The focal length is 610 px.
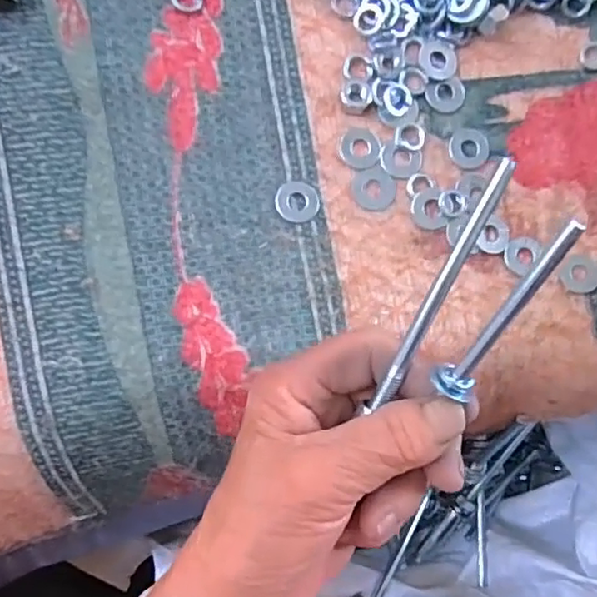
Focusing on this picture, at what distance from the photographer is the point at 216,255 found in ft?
0.863

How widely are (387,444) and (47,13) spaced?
0.735ft

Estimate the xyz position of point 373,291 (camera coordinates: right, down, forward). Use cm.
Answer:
(3.3, -0.2, 26.7)

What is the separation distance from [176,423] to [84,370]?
4.4cm

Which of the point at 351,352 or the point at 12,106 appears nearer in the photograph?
the point at 351,352

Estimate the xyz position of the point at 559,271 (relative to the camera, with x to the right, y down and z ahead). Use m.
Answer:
(0.119, -0.011, 0.273)

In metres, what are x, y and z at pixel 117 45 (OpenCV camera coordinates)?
(-0.075, -0.105, 0.268)

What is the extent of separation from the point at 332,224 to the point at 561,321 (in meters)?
0.113

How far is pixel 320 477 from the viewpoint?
0.650 feet

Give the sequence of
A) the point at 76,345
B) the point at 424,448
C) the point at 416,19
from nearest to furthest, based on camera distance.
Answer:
the point at 424,448, the point at 76,345, the point at 416,19

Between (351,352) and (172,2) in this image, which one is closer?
(351,352)

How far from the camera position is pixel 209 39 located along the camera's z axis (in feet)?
0.905

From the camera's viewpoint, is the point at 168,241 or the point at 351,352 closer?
the point at 351,352

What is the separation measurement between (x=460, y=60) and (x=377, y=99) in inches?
1.77

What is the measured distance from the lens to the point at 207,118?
273 mm

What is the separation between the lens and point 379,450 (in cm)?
19.9

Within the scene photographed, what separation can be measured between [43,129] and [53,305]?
73 mm

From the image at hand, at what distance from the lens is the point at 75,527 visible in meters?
0.289

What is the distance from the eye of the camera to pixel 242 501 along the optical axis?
0.206 metres

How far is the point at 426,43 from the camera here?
282 millimetres

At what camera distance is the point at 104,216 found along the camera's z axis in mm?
261

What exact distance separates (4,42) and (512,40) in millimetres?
222

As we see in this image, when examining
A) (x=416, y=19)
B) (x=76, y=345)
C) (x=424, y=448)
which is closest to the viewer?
(x=424, y=448)
